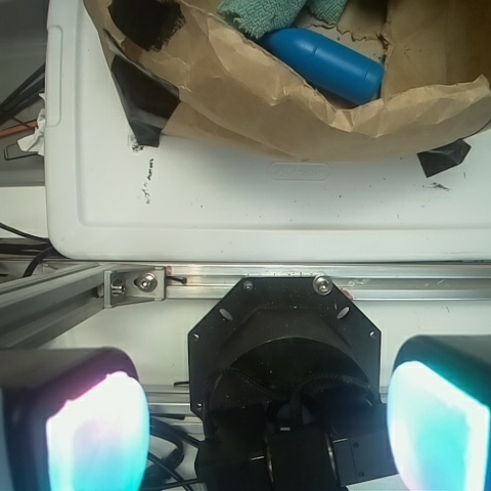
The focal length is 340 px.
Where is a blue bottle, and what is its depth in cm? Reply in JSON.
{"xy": [331, 67], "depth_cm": 25.1}
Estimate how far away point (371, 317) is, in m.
0.30
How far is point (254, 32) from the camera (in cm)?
23.7
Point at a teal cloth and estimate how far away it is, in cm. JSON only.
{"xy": [255, 17], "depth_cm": 23.2}
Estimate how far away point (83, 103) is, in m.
0.29
